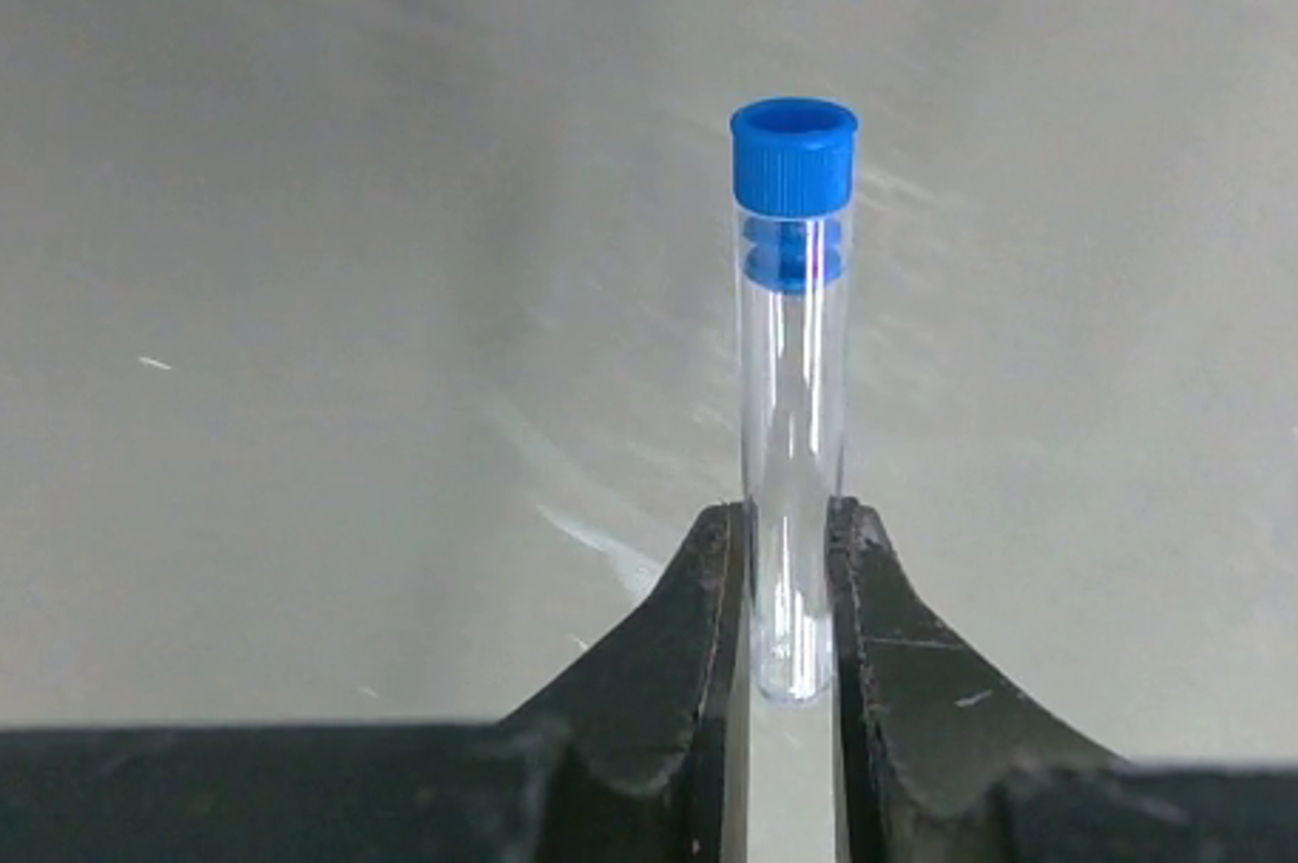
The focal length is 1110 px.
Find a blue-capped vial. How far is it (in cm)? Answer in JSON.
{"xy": [793, 143], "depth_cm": 10.8}
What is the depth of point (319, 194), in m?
0.181
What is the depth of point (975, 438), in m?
0.247
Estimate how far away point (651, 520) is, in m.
0.227
